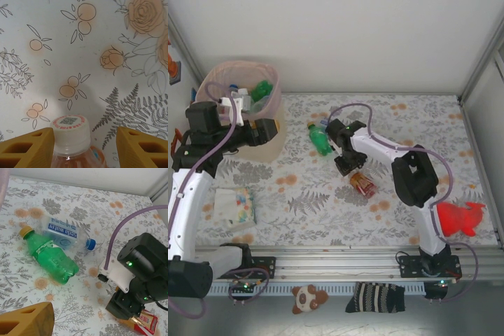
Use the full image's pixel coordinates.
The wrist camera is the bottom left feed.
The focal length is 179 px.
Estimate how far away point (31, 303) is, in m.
0.378
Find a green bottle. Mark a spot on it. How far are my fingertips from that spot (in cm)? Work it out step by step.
Where the fingertips would meet: pixel (113, 309), depth: about 9.3 cm
Green bottle: pixel (48, 254), depth: about 39.7 cm
Forward = object depth - fingertip depth = 39.7 - 9.3 = 30.4 cm
Right of the fingertips: about -13.8 cm
Down from the fingertips: about -1.0 cm
Total distance = sqrt(forward^2 + right^2 + down^2) = sqrt(30.4^2 + (-13.8)^2 + (-1.0)^2) = 33.4 cm
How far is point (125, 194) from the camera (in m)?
0.824
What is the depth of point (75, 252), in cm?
50.7
